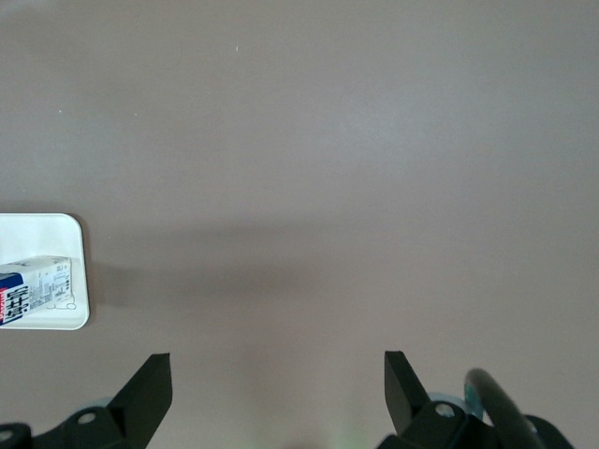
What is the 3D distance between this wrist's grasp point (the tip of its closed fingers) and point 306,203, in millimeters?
467

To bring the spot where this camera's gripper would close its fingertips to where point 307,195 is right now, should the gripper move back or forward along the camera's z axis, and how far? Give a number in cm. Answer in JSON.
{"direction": "forward", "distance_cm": 45.3}

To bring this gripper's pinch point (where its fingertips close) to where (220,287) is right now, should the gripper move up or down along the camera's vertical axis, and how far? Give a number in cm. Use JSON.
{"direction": "down", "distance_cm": 5.2}

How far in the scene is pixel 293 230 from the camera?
0.63 meters

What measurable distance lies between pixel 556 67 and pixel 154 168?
0.67m

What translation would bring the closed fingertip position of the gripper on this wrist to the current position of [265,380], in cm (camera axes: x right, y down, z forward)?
(-5.8, 23.1, 51.5)

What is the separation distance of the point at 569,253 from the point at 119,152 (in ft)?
2.59

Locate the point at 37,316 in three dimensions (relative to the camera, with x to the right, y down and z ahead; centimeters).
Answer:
(-49.8, 17.1, 67.7)

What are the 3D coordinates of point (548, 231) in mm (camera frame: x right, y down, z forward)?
(414, 9, 602)

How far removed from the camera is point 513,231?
0.60 meters

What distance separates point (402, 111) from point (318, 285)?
0.33 metres

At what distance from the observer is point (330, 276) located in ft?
2.09

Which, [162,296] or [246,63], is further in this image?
[162,296]

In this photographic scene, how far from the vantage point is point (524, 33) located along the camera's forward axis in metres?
0.56

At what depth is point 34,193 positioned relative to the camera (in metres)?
0.65

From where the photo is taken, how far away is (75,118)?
0.62 metres

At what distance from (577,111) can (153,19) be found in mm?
696

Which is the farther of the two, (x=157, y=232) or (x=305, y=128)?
(x=157, y=232)

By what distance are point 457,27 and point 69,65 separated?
0.64 metres

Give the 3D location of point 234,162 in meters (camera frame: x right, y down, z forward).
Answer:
(-0.114, -0.108, 0.616)

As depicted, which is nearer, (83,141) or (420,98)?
(420,98)

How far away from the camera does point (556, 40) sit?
21.81 inches

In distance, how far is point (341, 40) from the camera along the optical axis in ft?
1.88

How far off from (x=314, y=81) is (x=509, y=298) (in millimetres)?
498

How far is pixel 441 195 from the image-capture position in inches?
23.76
